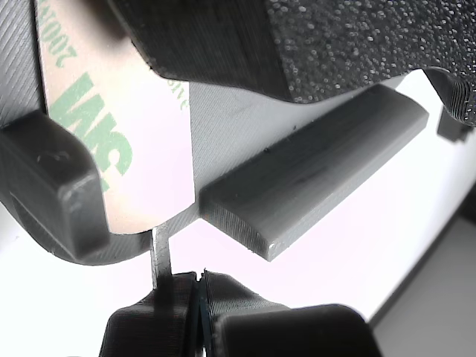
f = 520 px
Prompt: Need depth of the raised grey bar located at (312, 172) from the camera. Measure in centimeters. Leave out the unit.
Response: 12.9

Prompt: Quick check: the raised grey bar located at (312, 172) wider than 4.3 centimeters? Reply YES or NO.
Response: NO

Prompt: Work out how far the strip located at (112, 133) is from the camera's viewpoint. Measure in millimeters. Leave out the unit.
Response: 88

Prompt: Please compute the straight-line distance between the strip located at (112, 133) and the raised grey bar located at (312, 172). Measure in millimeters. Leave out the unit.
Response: 58

